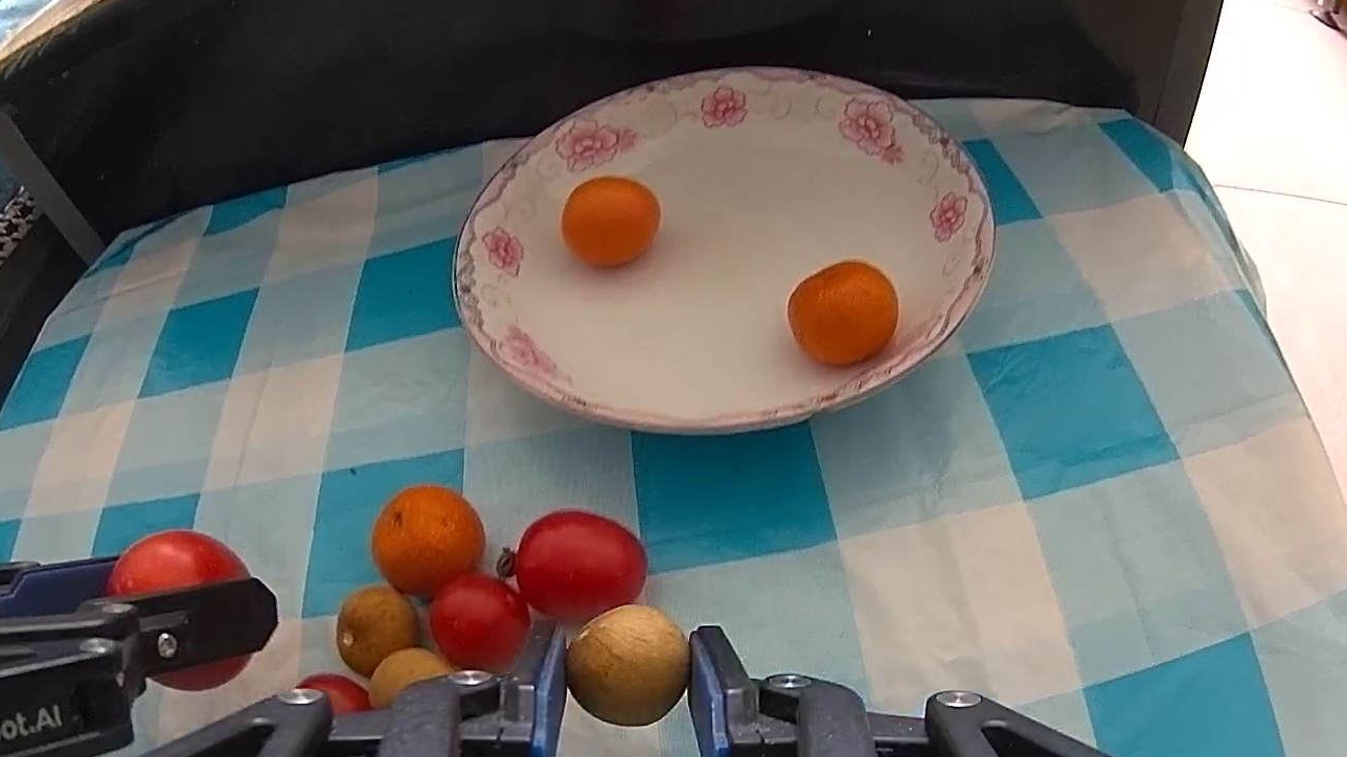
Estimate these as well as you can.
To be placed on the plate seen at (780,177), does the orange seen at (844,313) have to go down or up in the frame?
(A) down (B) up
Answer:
(B)
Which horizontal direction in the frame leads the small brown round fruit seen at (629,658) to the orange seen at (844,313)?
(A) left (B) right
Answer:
(B)
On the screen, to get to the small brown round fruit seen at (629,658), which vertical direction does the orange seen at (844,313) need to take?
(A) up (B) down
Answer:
(B)
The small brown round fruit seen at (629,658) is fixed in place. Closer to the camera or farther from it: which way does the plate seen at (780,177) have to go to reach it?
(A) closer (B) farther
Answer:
(A)
